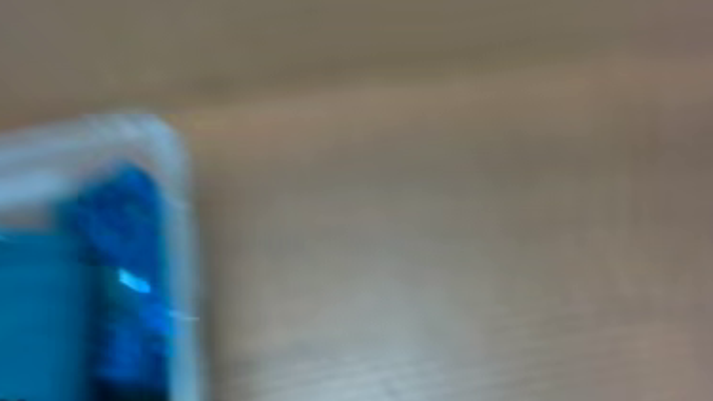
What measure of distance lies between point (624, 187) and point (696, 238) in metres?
0.067

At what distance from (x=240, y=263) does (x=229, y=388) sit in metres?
0.103

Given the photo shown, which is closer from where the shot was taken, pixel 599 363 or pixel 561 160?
pixel 599 363

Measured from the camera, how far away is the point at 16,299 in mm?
381

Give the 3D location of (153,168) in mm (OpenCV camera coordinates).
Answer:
(-135, -21, 400)

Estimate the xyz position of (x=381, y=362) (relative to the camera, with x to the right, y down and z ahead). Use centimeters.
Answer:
(1.8, 12.4, 47.2)

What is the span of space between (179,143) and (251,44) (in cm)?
11.3

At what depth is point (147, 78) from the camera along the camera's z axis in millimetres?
587

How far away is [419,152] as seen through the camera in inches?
21.76

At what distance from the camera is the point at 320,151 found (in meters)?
0.557

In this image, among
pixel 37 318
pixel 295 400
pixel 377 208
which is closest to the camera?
pixel 37 318

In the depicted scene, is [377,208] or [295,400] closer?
[295,400]

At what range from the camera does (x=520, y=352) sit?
47.3 centimetres

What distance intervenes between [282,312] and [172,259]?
126mm

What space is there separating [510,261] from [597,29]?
10.26 inches

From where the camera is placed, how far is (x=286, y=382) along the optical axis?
466 mm

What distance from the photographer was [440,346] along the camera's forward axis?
47.6 centimetres

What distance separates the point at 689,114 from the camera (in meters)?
0.562

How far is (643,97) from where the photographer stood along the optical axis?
572 mm

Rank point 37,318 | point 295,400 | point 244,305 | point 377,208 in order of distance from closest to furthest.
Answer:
1. point 37,318
2. point 295,400
3. point 244,305
4. point 377,208

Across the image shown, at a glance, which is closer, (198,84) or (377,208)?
(377,208)

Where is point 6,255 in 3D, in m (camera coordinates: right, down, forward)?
(-0.233, 0.037, 0.393)

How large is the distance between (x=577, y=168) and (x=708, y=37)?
0.647ft
